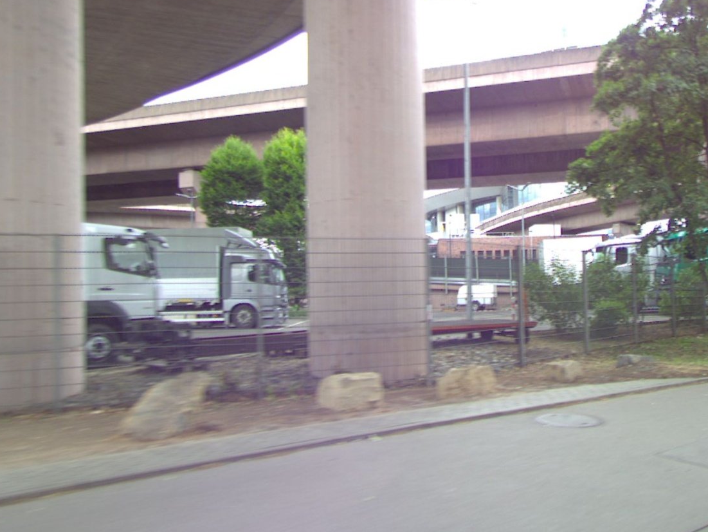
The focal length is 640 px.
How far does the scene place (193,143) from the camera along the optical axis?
177ft

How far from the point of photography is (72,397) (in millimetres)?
8630

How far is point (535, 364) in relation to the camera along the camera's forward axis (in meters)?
11.0

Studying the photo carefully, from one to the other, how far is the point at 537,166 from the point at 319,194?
48356 mm

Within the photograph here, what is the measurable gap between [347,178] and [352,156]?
1.06 feet

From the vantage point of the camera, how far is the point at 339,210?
9955 millimetres

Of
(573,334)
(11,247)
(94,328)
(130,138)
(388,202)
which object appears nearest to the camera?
(11,247)

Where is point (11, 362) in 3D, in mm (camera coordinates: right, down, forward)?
(-4340, 1191, 8413)

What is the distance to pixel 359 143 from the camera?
9.88 m

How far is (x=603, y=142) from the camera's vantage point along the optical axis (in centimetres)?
1372

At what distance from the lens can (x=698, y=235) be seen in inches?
533

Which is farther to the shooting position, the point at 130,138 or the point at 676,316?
the point at 130,138

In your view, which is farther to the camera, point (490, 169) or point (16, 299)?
point (490, 169)

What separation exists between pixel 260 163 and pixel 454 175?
23216 millimetres

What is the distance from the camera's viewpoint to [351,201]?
32.5 ft

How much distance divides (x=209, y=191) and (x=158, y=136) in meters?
17.0

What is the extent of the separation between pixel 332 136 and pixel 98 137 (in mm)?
51219

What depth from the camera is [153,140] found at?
184 feet

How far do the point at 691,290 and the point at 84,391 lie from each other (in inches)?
667

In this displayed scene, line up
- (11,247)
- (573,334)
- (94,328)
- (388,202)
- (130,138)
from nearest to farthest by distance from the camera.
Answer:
(11,247)
(388,202)
(94,328)
(573,334)
(130,138)

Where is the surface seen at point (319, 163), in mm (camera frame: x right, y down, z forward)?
(-520, -1561, 10183)

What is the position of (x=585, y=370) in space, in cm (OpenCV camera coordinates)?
(372, 161, 999)
